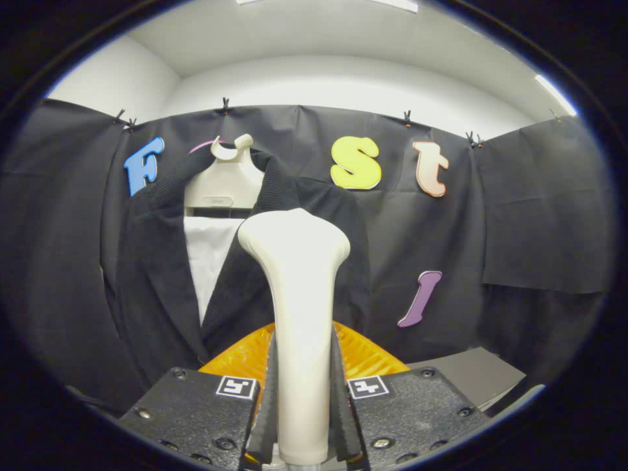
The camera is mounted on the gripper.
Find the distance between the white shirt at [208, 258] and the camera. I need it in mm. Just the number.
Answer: 238
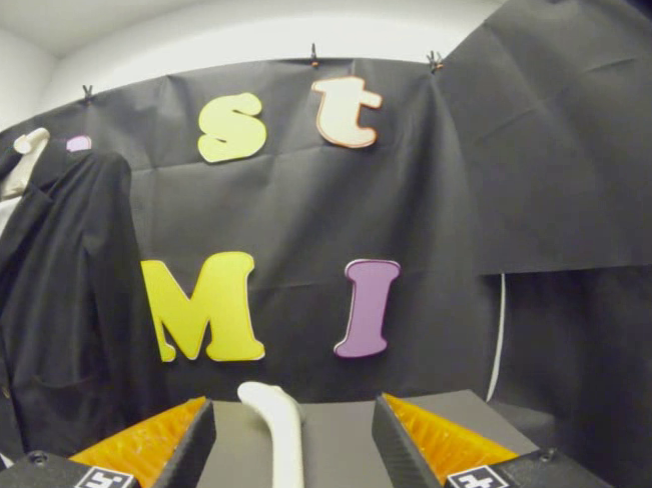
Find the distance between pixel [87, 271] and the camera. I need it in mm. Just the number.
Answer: 316
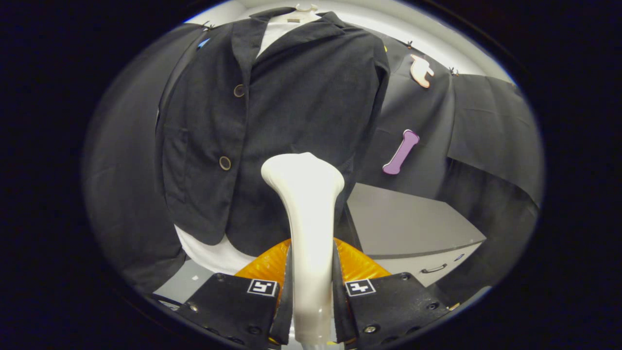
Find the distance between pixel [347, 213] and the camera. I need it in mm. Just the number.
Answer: 296
